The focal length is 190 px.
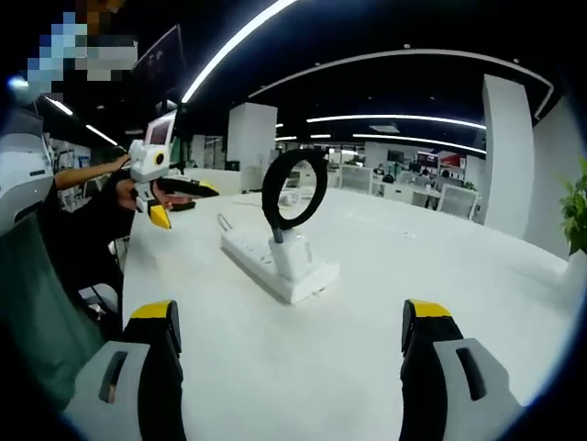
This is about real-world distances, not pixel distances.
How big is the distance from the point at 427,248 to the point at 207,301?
0.460 metres

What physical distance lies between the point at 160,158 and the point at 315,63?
11.615ft

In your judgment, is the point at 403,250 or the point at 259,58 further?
the point at 259,58

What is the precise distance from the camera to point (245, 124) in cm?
465.4

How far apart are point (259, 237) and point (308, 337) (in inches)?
7.86

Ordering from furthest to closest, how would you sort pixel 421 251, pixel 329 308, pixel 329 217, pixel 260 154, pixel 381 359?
1. pixel 260 154
2. pixel 329 217
3. pixel 421 251
4. pixel 329 308
5. pixel 381 359

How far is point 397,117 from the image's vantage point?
3978mm

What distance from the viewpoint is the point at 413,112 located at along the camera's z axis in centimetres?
369.1

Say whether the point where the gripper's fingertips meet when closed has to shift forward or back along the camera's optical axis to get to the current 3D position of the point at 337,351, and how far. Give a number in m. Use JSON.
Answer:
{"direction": "forward", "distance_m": 0.021}

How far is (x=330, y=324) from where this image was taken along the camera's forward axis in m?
0.185

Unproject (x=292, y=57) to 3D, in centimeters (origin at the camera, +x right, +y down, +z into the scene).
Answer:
(-0.1, -282.0, 247.0)

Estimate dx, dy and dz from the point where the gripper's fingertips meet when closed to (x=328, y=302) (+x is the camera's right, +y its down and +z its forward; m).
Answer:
(0.034, 0.046, 0.093)

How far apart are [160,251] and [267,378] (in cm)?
30.7

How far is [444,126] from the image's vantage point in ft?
11.794

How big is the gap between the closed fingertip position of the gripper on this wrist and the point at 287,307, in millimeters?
97

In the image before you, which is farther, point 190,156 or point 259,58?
point 190,156

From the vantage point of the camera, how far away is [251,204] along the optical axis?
2.281ft

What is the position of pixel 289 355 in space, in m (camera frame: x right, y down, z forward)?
(-0.003, 0.122, 0.145)

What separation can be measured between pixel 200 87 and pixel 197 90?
0.142 metres

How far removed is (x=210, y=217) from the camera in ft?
1.732

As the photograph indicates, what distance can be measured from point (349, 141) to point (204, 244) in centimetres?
567.4

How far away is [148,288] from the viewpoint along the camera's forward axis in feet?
0.667

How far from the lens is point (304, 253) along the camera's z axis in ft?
0.708

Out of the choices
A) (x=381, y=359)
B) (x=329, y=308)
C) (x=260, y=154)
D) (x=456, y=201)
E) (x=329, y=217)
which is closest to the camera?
(x=381, y=359)

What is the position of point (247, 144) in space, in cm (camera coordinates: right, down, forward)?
(-121.4, -204.8, 485.3)

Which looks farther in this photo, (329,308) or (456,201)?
(456,201)

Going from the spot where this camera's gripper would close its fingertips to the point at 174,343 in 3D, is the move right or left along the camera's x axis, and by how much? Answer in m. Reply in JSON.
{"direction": "left", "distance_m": 0.068}
